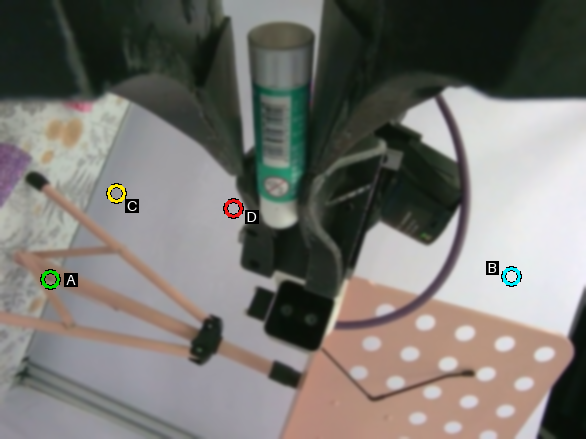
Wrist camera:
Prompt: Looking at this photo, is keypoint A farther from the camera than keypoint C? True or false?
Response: False

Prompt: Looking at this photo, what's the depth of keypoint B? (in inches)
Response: Approx. 30.7 inches

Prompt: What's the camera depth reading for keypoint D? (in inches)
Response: Approx. 30.2 inches

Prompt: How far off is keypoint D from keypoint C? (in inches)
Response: Approx. 9.2 inches

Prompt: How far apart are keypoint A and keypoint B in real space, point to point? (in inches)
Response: Approx. 31.2 inches

